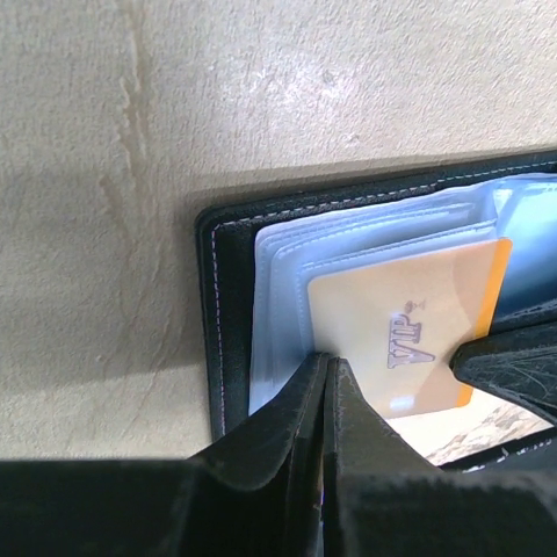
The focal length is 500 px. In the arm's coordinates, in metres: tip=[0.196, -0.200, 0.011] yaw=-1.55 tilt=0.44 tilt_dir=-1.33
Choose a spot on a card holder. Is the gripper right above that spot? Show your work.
Card holder: pixel (228, 225)
Going straight down, the gripper lands at: (315, 342)
Gap right in the image ≈ -0.020 m
Gap up in the image ≈ 0.055 m
Image right, in the arm's axes = (cos(yaw), sin(yaw)) = (cos(-1.55), sin(-1.55)) = (0.021, -1.000)
Image up, in the arm's axes = (-sin(yaw), cos(yaw)) = (1.000, 0.021)
Move = gap right · image right + gap up · image up = -0.020 · (0.021, -1.000) + 0.055 · (1.000, 0.021) = (0.055, 0.021) m
Goal = tip + move = (0.196, -0.200) + (0.055, 0.021) = (0.251, -0.179) m
Length of the move = √(0.055² + 0.021²) = 0.059 m
Lined up (within 0.02 m)? 0.059 ≥ 0.02, so no
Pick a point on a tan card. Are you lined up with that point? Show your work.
Tan card: pixel (402, 308)
Going straight down, the gripper lands at: (315, 342)
Gap right in the image ≈ 0.022 m
Gap up in the image ≈ 0.019 m
Image right, in the arm's axes = (cos(yaw), sin(yaw)) = (cos(-1.55), sin(-1.55)) = (0.021, -1.000)
Image up, in the arm's axes = (-sin(yaw), cos(yaw)) = (1.000, 0.021)
Move = gap right · image right + gap up · image up = 0.022 · (0.021, -1.000) + 0.019 · (1.000, 0.021) = (0.019, -0.022) m
Goal = tip + move = (0.196, -0.200) + (0.019, -0.022) = (0.215, -0.222) m
Length of the move = √(0.019² + (-0.022)²) = 0.029 m
Lined up (within 0.02 m)? 0.029 ≥ 0.02, so no
